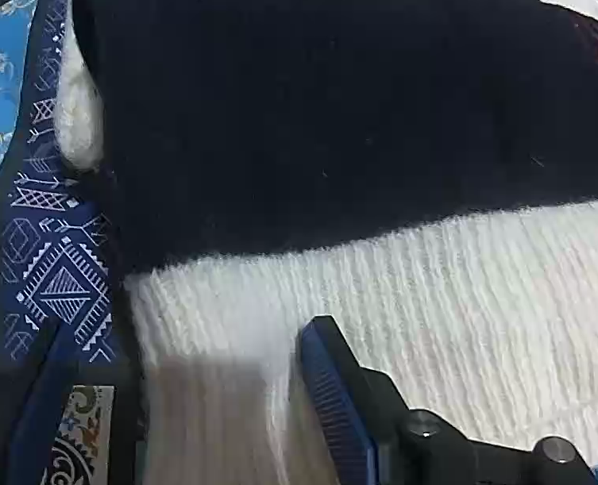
Determine whether the spot at (264, 404) is located at a distance greater than 50 mm from the camera. Return a boolean. True
Say the depth of the spot at (515, 255). 134 mm.
Is the spot at (441, 224) nearer to the camera than the spot at (52, 72), or the other way round? The spot at (441, 224).
